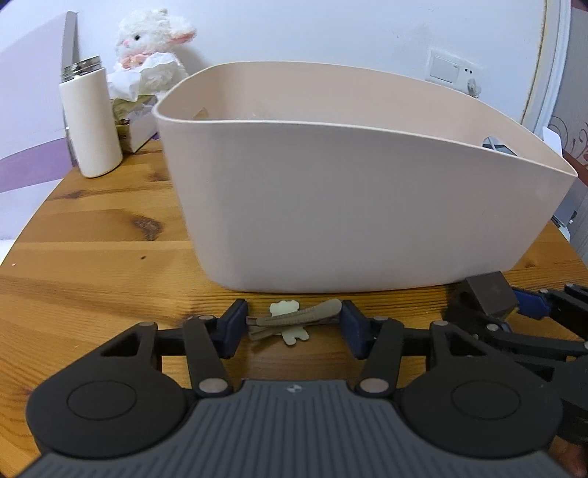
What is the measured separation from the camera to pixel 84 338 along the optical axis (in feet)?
0.451

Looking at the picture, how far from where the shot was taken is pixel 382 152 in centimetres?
9.4

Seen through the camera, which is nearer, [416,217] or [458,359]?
[458,359]

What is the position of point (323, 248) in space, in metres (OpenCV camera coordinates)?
(0.014, 0.004, 0.135)

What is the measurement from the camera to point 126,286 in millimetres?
174

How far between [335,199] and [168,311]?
13.0 cm

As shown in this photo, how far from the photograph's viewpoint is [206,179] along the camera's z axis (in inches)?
4.05

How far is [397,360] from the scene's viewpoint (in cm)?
7.1

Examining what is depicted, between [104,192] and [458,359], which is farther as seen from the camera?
[104,192]

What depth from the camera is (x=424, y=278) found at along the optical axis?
16.8 cm

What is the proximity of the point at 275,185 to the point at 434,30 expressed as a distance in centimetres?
63.4

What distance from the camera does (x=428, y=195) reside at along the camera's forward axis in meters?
0.111

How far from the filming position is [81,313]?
15.0 centimetres

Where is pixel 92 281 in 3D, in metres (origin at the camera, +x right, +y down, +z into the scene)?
(-0.160, 0.033, 0.172)

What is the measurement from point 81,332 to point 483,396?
21.7 cm

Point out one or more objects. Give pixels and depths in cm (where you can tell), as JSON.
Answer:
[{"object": "tissue box", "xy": [136, 125], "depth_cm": 32.1}, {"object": "plush lamb", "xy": [151, 44], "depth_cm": 32.3}, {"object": "round wooden table", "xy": [92, 257], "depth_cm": 19.0}, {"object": "large beige plastic bin", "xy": [349, 206], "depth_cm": 11.4}, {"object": "metal lid", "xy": [83, 68]}]

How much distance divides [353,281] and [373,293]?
0.032 meters

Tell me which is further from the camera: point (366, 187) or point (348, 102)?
point (348, 102)
